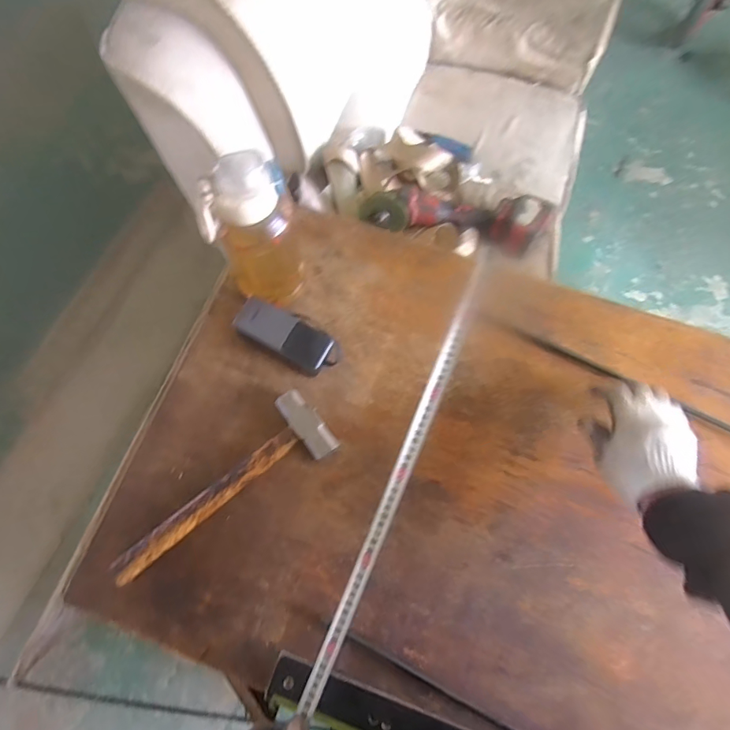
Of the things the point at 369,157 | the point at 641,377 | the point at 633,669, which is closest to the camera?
the point at 633,669

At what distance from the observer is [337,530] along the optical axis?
21.96 inches

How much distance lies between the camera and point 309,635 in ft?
1.714

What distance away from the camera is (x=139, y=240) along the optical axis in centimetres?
161.1

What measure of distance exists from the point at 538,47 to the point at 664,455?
1.300 metres

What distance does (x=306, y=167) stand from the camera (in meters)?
0.948

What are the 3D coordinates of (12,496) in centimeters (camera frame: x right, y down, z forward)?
(-105.8, 39.4, 128.8)

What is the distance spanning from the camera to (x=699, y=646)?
0.522m

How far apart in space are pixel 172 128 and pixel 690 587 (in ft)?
3.286

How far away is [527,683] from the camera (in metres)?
0.515

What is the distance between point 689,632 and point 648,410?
0.901 feet

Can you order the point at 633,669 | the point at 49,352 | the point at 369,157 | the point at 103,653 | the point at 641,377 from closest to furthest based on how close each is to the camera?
1. the point at 633,669
2. the point at 641,377
3. the point at 369,157
4. the point at 103,653
5. the point at 49,352

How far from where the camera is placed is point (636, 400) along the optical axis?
20.76 inches

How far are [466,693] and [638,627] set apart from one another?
0.744 ft

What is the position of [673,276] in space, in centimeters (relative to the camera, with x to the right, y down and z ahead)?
(108.4, -31.0, 157.0)

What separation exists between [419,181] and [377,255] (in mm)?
387

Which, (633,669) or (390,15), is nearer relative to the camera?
(633,669)

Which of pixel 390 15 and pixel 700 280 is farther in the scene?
pixel 700 280

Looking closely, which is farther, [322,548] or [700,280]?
[700,280]

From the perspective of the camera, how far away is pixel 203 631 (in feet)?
1.701

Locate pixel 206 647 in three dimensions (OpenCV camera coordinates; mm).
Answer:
(-189, 337, 514)

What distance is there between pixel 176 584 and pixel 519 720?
0.433m

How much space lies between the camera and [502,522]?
56.7cm
